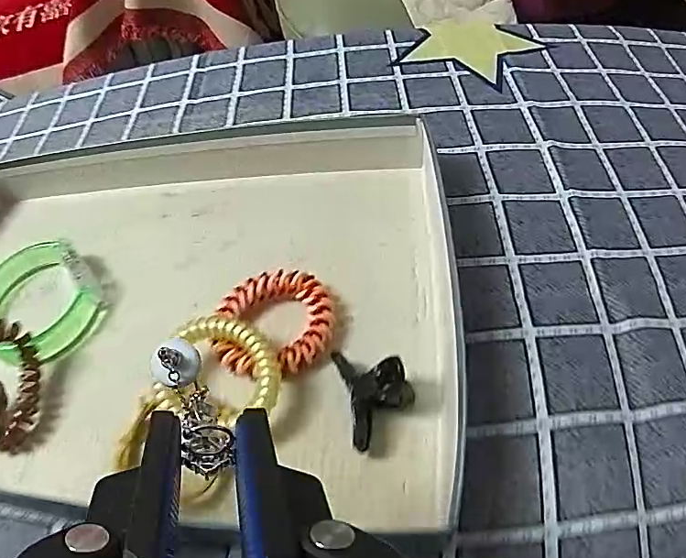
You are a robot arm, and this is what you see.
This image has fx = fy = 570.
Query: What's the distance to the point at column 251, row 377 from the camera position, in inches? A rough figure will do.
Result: 9 in.
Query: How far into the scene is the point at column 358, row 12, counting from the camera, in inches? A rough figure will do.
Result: 24 in.
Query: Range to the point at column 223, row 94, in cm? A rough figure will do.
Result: 39 cm.
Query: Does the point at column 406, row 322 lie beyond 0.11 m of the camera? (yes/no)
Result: Yes.
